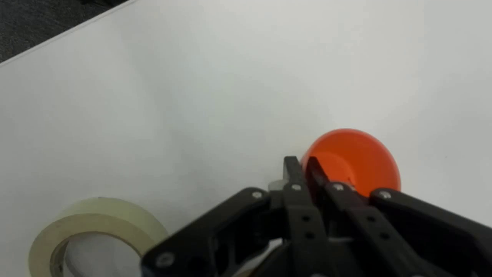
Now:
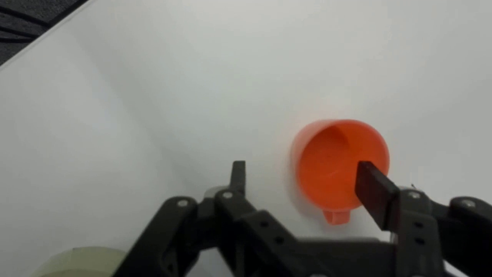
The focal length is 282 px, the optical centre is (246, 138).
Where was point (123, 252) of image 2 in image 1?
[139, 207]
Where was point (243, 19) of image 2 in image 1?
[279, 29]
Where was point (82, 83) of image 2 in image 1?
[132, 58]
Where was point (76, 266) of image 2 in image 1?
[100, 211]
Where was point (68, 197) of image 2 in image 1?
[100, 152]
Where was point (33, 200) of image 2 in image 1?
[70, 150]
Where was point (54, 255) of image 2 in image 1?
[79, 200]
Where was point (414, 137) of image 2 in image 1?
[401, 155]
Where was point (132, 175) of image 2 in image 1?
[158, 144]
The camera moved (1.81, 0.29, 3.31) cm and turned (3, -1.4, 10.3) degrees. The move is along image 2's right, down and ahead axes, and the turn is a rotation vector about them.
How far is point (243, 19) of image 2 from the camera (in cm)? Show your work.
Match in image 1: (279, 29)
Lens distortion: small
Without the rotation = (279, 29) rotated by (-3, 1.4, -10.3) degrees = (267, 41)
Parallax in x = 267 - 243 = 24 px
Pixels from centre = 267 - 246 = 21 px
Depth = (focal length × move right - pixels from centre × move ahead) / parallax = (282 × 1.81 - 21 × 3.31) / 24 = (510.42 - 69.51) / 24 = 440.91 / 24 = 18.4 cm
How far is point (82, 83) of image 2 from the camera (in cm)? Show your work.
Match in image 1: (132, 58)
Lens distortion: small
Without the rotation = (132, 58) rotated by (-3, 1.4, -10.3) degrees = (130, 95)
Parallax in x = 130 - 82 = 48 px
Pixels from centre = 130 - 246 = -116 px
Depth = (focal length × move right - pixels from centre × move ahead) / parallax = (282 × 1.81 - (-116) × 3.31) / 48 = (510.42 - (-383.96)) / 48 = 894.38 / 48 = 18.6 cm
